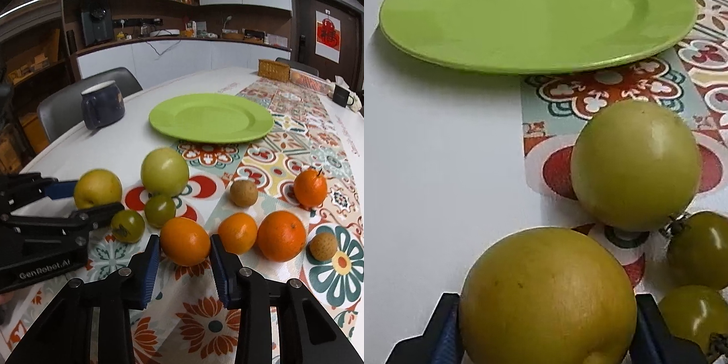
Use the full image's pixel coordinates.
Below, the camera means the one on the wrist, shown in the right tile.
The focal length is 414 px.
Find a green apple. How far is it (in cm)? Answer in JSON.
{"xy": [635, 164], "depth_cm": 13.4}
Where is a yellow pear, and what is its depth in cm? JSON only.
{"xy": [548, 317], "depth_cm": 9.1}
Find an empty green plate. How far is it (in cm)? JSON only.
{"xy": [538, 8], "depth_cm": 26.9}
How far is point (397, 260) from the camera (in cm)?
15.3
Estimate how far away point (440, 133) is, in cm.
19.7
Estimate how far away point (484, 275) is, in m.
0.10
